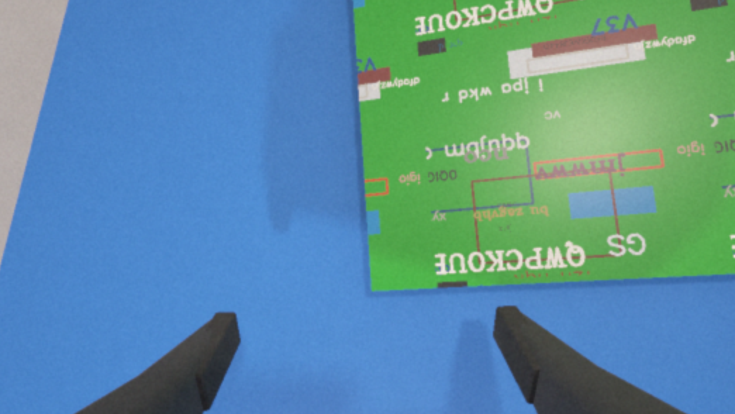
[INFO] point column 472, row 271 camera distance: 14 centimetres
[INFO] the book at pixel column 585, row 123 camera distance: 14 centimetres
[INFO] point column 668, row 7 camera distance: 14 centimetres
